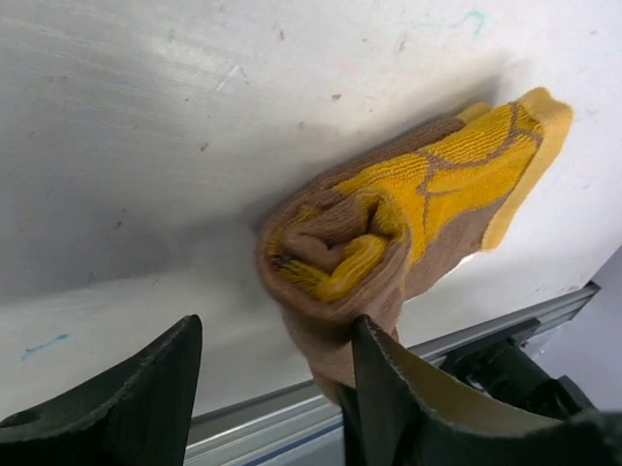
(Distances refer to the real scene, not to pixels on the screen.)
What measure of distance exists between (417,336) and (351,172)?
0.233 metres

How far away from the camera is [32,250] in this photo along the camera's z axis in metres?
0.126

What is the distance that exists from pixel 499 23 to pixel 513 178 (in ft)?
0.209

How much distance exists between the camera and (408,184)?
17.5 centimetres

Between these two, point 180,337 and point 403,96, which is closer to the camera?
point 180,337

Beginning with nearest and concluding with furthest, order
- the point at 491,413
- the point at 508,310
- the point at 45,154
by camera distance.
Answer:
the point at 491,413 → the point at 45,154 → the point at 508,310

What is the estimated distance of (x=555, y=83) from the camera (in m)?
0.236

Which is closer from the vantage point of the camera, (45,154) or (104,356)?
(45,154)

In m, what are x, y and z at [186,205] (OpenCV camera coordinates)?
(-0.041, -0.009, 0.148)

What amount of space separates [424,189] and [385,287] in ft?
0.160

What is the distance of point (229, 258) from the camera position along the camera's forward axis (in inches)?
6.94

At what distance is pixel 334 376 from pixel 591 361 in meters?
0.694

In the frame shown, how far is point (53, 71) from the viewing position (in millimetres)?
102

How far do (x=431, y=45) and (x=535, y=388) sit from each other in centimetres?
41.7

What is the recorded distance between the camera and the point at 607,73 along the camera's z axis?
0.262 m

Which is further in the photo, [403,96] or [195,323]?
[403,96]

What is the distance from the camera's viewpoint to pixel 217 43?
12.0 cm

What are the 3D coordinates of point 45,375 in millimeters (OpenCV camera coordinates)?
(-97, 52, 159)

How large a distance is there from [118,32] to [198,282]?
9.6cm

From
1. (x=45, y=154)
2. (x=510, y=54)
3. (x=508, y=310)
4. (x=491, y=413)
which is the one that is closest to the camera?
(x=491, y=413)

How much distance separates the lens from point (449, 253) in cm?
22.5

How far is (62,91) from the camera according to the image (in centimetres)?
10.6

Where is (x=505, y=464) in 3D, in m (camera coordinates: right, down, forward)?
(0.021, 0.025, 0.047)
